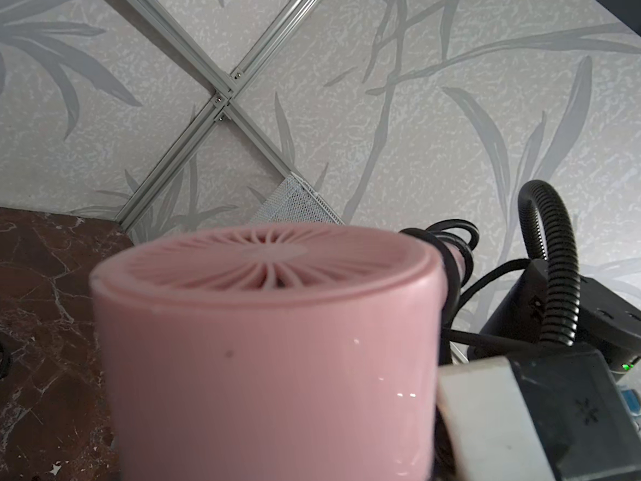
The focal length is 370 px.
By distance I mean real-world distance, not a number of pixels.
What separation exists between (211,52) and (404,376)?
792 mm

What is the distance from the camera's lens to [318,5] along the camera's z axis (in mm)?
811

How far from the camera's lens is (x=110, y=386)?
5.9cm

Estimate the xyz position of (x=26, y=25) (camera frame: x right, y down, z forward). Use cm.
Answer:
(-38.1, -25.9, 46.1)

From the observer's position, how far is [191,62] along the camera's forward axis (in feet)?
2.149

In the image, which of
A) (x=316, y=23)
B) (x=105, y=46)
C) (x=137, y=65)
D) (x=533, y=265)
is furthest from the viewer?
(x=316, y=23)

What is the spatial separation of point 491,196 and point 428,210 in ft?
0.377

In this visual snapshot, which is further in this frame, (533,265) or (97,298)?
(533,265)

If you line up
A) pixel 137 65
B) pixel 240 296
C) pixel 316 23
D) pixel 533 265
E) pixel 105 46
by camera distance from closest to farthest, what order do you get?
pixel 240 296 < pixel 533 265 < pixel 105 46 < pixel 137 65 < pixel 316 23

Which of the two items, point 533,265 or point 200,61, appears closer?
point 533,265

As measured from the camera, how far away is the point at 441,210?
2.446ft

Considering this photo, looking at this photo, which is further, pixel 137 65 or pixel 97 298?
pixel 137 65

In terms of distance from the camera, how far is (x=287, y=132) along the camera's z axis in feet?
2.668

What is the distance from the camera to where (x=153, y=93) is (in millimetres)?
687

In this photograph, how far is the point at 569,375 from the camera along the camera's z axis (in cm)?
9.2

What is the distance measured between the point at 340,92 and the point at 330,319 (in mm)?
801

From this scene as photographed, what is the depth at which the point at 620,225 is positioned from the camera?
68.8 cm

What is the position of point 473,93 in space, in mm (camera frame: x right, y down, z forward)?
(289, -260, 746)

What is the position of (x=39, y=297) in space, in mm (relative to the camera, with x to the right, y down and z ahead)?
(-409, 78, 496)

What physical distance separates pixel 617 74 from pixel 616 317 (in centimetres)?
71.5

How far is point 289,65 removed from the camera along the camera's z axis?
817 mm

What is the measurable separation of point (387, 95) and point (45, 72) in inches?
23.41

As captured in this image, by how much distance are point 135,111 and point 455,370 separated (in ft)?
2.469
